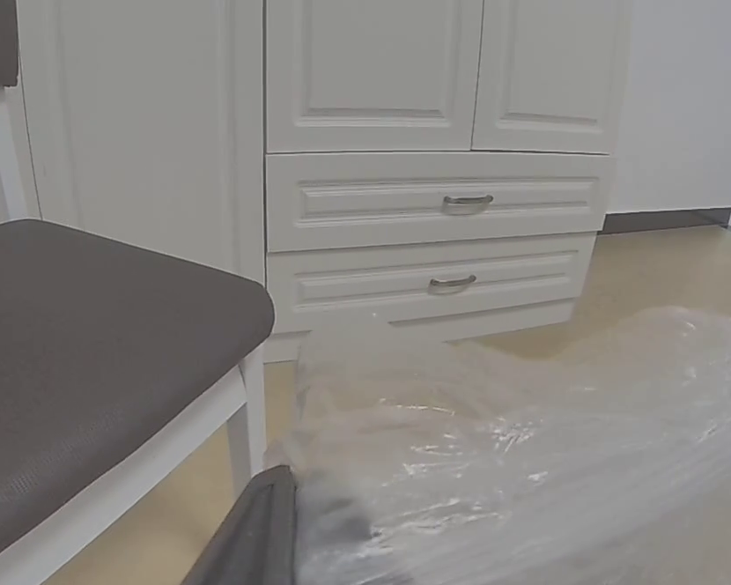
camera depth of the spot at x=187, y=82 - 63.8 cm
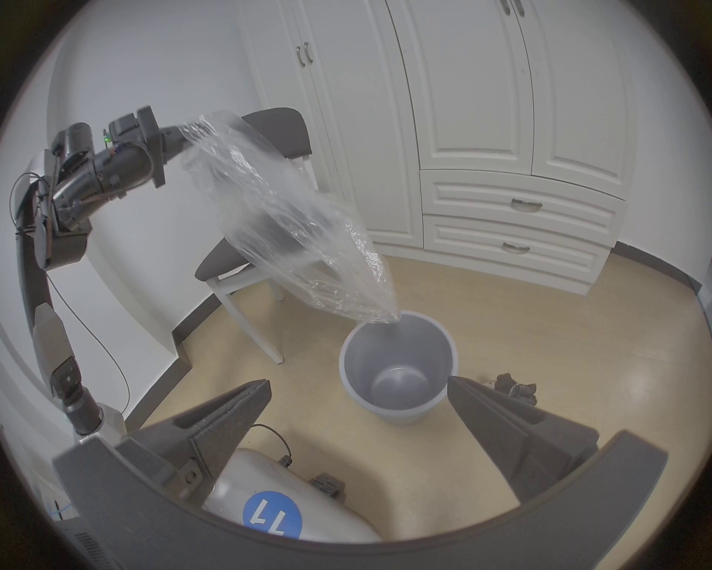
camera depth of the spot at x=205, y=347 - 80.1 cm
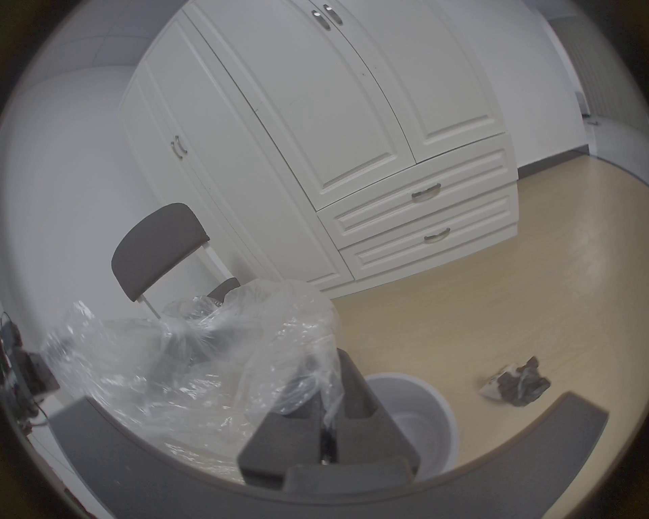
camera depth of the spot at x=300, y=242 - 75.1 cm
